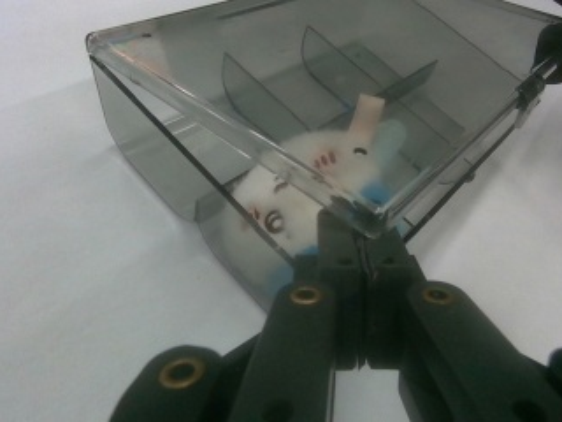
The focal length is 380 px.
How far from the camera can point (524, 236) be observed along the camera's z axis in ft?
0.660

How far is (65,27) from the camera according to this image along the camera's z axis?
0.206 m

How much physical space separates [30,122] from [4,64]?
38mm

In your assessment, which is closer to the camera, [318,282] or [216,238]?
[318,282]

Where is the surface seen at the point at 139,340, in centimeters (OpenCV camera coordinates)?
(-4.7, 4.4, 13.3)

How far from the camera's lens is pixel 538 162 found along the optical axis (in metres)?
0.242

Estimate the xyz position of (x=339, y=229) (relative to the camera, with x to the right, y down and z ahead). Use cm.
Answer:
(1.4, 0.4, 9.1)

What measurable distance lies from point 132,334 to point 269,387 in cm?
9.7

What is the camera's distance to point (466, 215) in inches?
7.84

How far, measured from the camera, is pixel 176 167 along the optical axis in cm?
13.1

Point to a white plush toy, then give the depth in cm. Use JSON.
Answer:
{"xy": [309, 176], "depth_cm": 10.1}

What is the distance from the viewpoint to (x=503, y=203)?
0.212 m

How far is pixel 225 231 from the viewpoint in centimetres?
13.3

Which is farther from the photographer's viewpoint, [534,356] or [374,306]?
[534,356]

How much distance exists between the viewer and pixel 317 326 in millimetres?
62

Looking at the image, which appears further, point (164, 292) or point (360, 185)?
point (164, 292)

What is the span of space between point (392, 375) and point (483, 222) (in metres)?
0.105

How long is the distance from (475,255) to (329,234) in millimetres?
131
